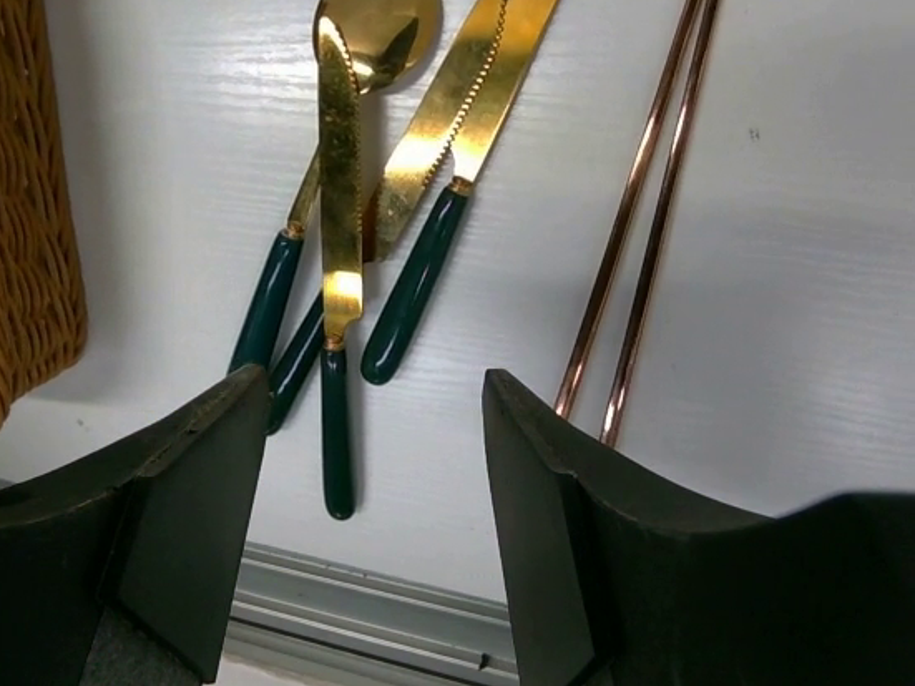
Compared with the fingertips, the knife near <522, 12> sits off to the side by 4.4 centimeters right.
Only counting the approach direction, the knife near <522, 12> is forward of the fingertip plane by 11.9 centimeters.
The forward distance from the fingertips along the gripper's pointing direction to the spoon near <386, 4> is 13.2 centimeters.
